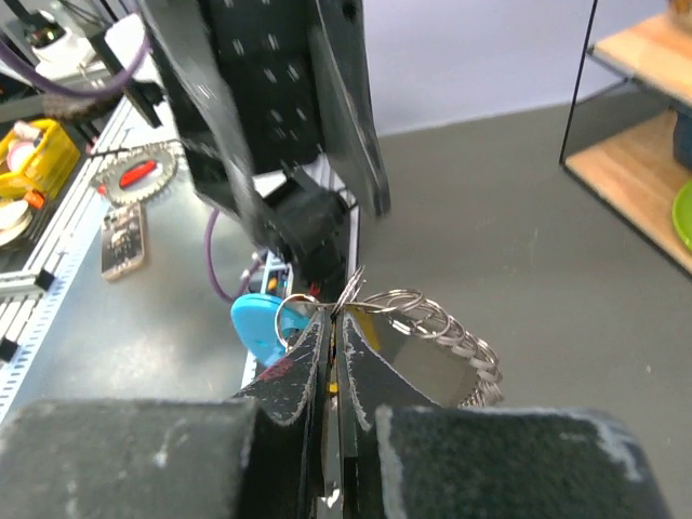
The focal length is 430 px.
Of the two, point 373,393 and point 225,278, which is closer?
point 373,393

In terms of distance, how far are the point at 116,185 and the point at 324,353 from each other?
0.815 meters

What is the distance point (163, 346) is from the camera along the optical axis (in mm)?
548

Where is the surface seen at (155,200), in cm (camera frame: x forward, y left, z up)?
(73.6, 33.3, 10.9)

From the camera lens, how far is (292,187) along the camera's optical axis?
443 millimetres

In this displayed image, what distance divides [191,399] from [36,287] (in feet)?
1.221

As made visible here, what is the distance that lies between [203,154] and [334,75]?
0.219 ft

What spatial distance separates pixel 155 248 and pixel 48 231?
272 mm

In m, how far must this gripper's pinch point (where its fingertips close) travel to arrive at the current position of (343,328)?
0.023

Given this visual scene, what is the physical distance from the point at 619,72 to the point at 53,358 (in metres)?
0.763

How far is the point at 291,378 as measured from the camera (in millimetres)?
88

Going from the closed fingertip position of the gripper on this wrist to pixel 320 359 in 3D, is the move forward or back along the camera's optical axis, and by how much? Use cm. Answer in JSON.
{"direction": "back", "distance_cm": 4.9}

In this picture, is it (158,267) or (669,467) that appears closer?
(669,467)

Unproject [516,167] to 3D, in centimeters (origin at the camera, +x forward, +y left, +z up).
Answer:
(57.1, -23.0, 13.0)

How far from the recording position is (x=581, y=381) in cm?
39.9

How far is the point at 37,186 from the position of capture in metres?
2.285

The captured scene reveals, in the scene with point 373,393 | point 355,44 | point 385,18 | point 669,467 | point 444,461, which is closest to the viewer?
point 444,461

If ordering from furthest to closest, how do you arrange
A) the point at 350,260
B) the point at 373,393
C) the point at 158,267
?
the point at 158,267 → the point at 350,260 → the point at 373,393

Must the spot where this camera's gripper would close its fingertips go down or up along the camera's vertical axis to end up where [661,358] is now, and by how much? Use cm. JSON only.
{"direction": "down", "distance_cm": 6.9}

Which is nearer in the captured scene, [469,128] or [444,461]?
[444,461]

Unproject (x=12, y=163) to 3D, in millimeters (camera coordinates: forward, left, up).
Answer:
(2313, 1842, 548)

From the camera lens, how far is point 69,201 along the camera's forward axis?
0.808 m

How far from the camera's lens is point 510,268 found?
0.486m

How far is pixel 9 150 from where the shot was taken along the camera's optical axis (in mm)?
2411

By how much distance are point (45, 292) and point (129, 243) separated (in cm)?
15.7

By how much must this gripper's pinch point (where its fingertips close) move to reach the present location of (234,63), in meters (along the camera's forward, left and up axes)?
(0.023, 0.042, 0.102)

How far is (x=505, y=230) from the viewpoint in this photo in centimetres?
51.7
